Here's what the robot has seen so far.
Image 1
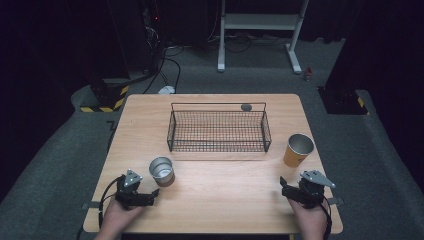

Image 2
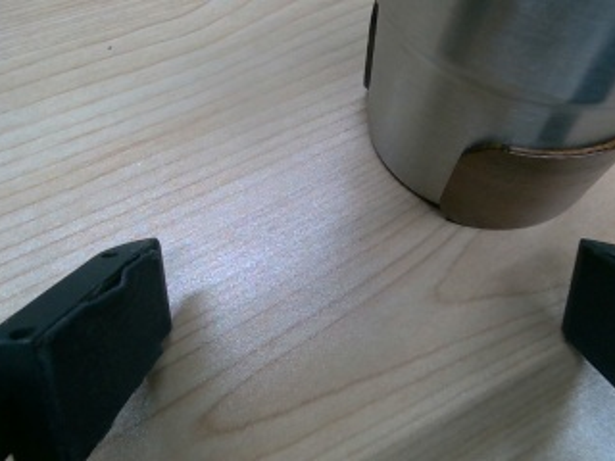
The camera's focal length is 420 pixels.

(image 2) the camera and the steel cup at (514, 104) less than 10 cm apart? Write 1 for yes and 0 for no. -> 1
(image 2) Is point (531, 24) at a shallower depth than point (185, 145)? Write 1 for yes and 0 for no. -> 1
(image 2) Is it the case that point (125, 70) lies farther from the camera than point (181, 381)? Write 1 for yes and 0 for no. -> 1
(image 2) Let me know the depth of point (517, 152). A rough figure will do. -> 8 cm
